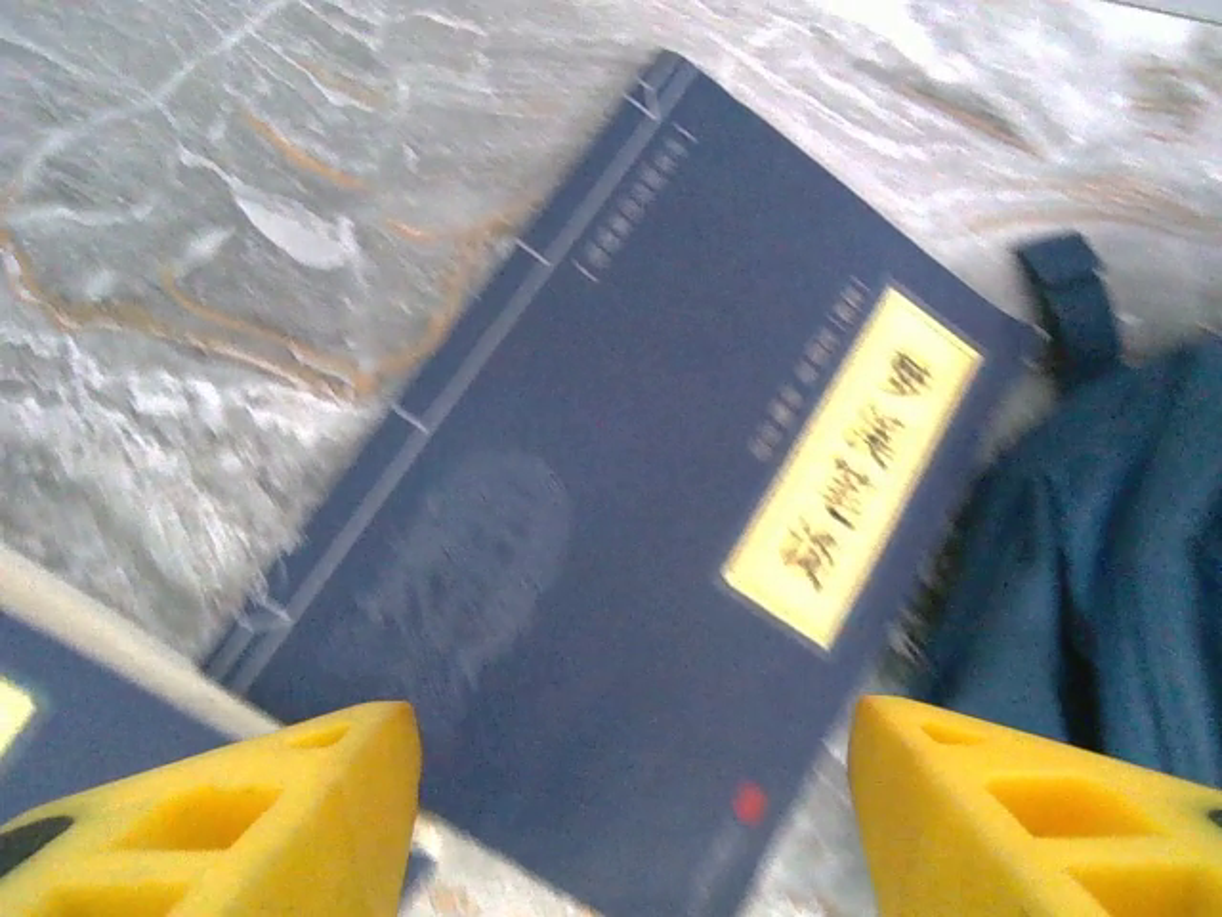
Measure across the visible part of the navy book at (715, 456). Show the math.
Real span ≈ 18.8 cm
Endpoints: (445, 820), (889, 224)
Span in pixels = √((889 - 445)² + (820 - 224)²) = 743 px
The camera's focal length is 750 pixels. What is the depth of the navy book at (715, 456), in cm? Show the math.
Distance from the camera = focal length × real span / span in pixels = 750 × 18.8 / 743 = 19.0 cm
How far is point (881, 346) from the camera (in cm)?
20.2
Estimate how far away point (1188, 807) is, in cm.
6.3
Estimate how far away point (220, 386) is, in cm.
16.7
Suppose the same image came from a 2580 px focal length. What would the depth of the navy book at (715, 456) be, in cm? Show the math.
Distance from the camera = focal length × real span / span in pixels = 2580 × 18.8 / 743 = 65.3 cm
